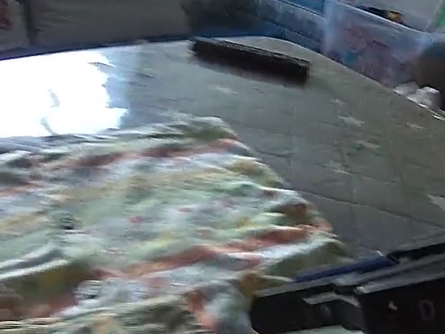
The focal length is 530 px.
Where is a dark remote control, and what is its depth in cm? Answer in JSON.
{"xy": [251, 58], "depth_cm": 67.9}
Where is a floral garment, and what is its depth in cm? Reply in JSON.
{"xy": [70, 247], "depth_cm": 32.2}
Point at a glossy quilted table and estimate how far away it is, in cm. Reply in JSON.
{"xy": [361, 140], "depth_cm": 52.5}
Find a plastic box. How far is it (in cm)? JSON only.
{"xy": [368, 40], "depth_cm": 160.9}
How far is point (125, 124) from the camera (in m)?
0.486
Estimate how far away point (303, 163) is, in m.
0.463
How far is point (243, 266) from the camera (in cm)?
32.2
